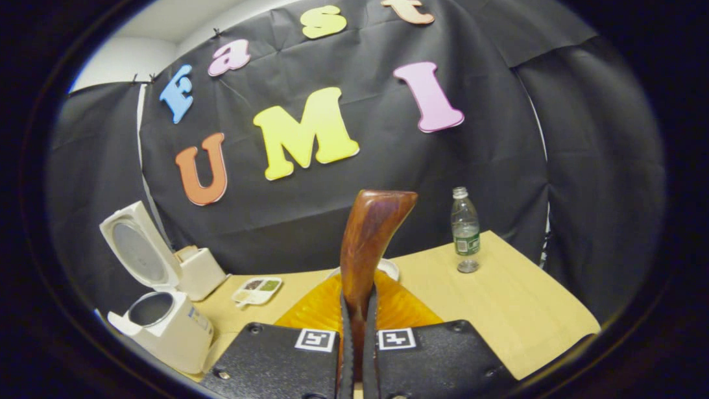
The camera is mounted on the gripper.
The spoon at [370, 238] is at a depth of 96 mm.
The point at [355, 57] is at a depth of 599 mm.
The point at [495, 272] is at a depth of 367 mm.
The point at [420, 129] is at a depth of 618 mm.
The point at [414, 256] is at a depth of 569 mm.
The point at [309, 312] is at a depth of 90 mm.
